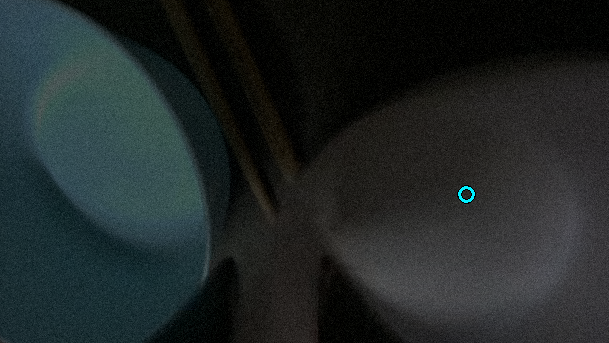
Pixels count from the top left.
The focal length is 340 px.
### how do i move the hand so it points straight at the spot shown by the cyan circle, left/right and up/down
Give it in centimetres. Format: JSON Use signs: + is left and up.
{"left_cm": -6, "up_cm": 2}

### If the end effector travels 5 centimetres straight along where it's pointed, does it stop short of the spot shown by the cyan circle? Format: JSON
{"value": false}

